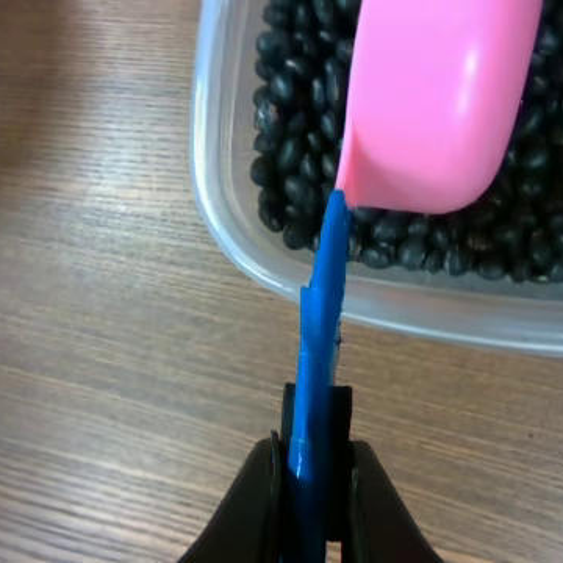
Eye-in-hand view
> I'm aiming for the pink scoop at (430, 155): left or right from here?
right
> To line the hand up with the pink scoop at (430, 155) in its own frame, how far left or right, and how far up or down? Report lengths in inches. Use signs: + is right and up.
1.1, 1.9
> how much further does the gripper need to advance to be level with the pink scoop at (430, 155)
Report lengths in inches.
2.1
